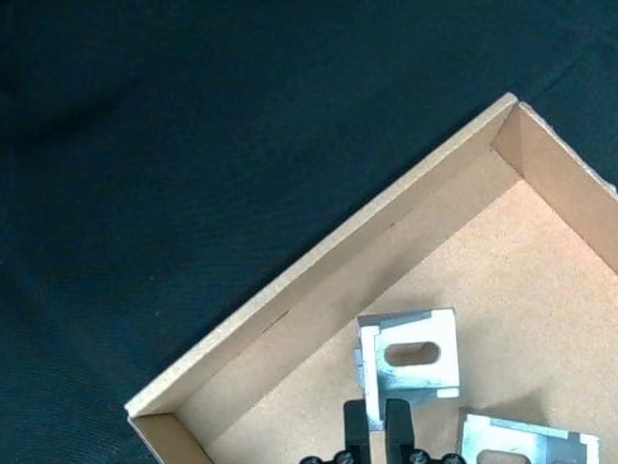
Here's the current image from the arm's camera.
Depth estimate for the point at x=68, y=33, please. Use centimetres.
27.1 cm
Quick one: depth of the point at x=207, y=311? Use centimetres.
23.0 cm
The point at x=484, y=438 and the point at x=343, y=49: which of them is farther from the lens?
The point at x=343, y=49
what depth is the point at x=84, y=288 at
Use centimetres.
23.5 cm
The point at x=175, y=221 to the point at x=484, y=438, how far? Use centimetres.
17.0 cm
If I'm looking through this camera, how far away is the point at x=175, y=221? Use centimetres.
24.2 cm
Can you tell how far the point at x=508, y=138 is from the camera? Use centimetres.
22.8 cm
